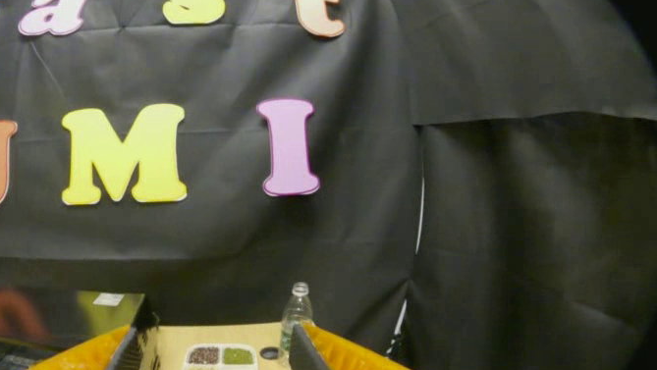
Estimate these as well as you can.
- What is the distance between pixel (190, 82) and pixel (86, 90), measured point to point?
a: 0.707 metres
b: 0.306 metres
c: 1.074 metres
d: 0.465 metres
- b
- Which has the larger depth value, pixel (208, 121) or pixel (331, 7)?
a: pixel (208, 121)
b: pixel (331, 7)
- b
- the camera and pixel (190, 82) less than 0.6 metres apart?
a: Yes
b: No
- b
